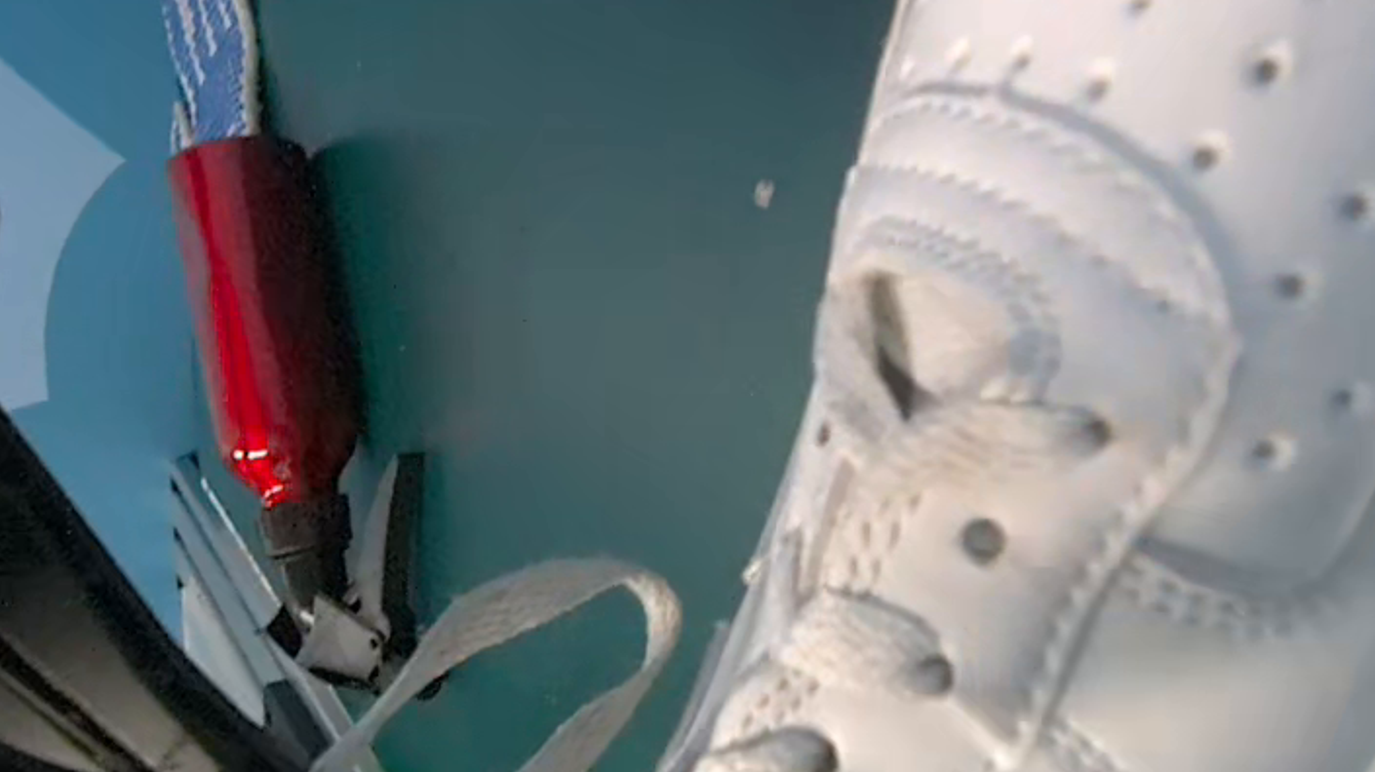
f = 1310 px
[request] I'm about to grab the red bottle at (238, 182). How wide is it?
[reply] About 1.9 inches.
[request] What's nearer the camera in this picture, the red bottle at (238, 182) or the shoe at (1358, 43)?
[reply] The shoe.
